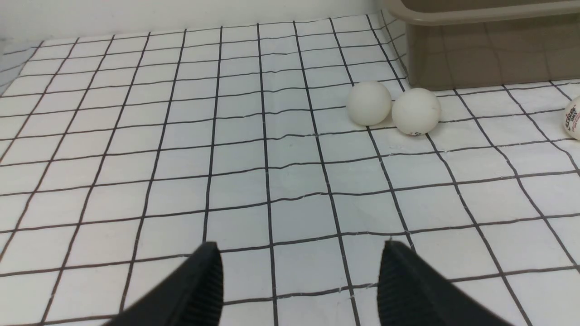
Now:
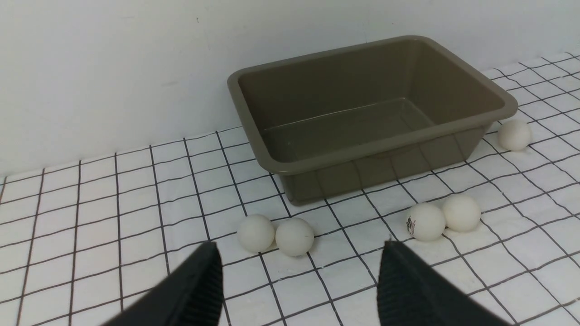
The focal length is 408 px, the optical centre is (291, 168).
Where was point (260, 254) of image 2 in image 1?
[368, 130]
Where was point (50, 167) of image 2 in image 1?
[156, 31]
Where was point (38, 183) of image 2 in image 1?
[143, 42]
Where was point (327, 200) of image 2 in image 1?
[456, 90]
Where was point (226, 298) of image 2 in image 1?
[326, 162]
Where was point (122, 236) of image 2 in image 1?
[220, 94]
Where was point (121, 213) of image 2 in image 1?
[221, 75]
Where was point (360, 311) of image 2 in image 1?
[492, 199]
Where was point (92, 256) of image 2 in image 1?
[188, 106]
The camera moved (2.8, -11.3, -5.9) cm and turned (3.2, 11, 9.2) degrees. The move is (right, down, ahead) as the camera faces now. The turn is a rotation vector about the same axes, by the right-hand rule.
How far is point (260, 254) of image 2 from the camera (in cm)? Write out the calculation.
Match in image 1: (368, 130)
Lens distortion: small
Without the rotation = (368, 130) rotated by (-3.2, -11, -9.2) degrees = (284, 148)
Parallax in y = 148 - 254 = -106 px
Pixels from centre = 148 - 168 = -20 px
Depth = (focal length * move down - pixels from centre * move ahead) / parallax = (408 * (-11.3) - (-20) * (-5.9)) / (-106) = (-4610.4 - 118) / (-106) = -4728.4 / (-106) = 44.6 cm
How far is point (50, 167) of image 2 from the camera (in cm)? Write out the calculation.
Match in image 1: (156, 31)
Lens distortion: small
Without the rotation = (156, 31) rotated by (-3.2, -11, -9.2) degrees = (45, 76)
Parallax in y = 76 - 167 = -91 px
Pixels from centre = 76 - 168 = -92 px
Depth = (focal length * move down - pixels from centre * move ahead) / parallax = (408 * (-11.3) - (-92) * (-5.9)) / (-91) = (-4610.4 - 542.8) / (-91) = -5153.2 / (-91) = 56.6 cm
